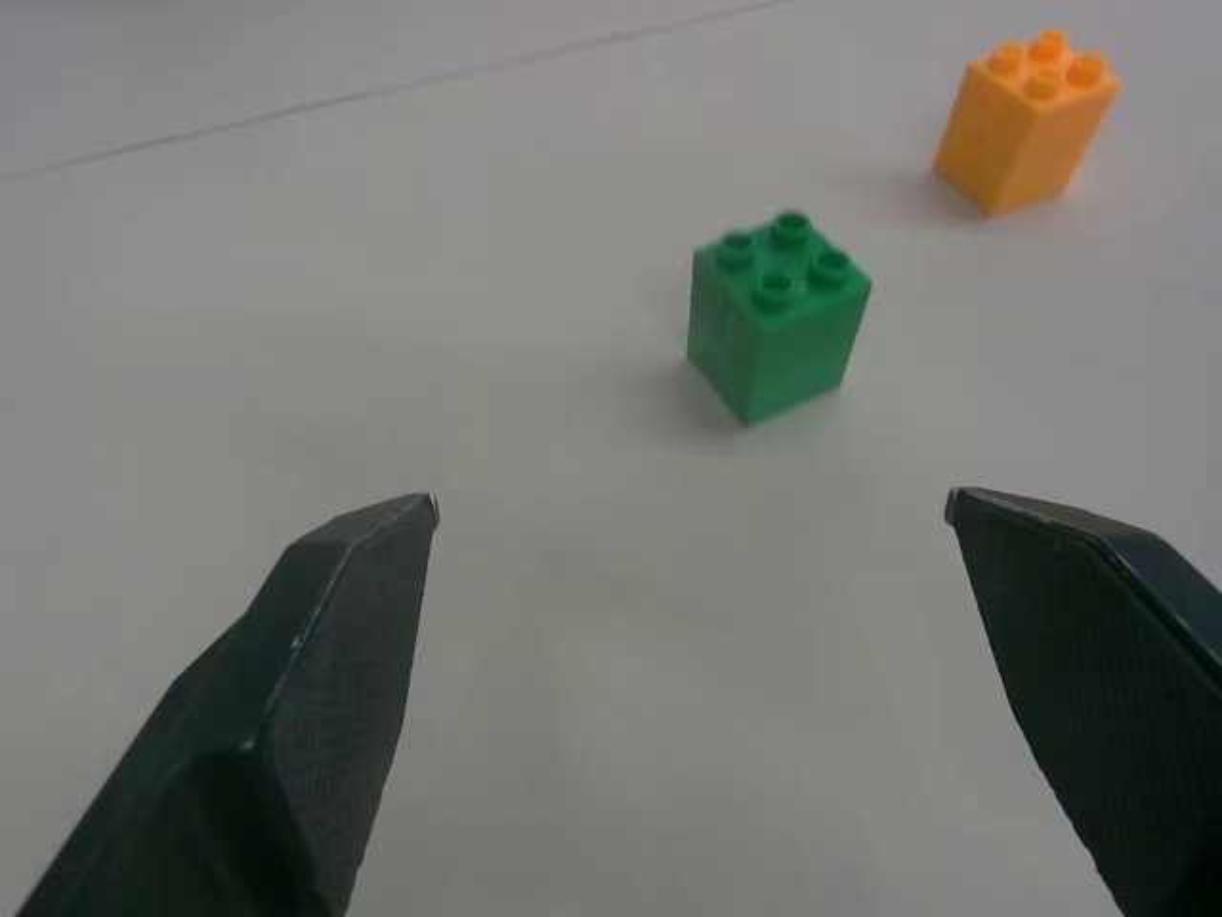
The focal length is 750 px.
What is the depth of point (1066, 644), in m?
0.07
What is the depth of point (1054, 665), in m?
0.08
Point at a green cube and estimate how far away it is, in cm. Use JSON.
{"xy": [779, 312], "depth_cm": 16.6}
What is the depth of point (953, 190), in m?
0.24
